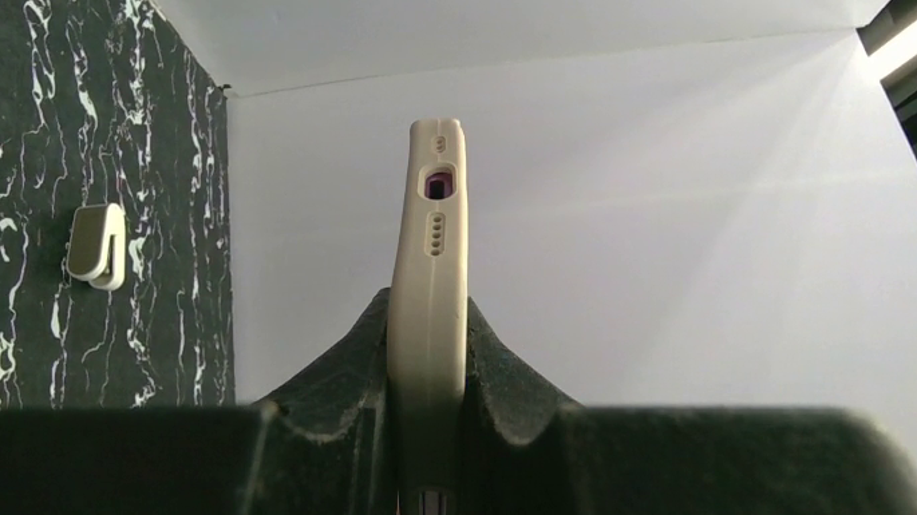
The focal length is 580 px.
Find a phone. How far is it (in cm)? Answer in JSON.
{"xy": [429, 276], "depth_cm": 10.4}
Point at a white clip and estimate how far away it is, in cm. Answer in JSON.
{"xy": [98, 240], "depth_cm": 43.7}
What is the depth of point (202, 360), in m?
0.65
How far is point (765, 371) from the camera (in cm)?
73.2
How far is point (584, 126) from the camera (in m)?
0.83
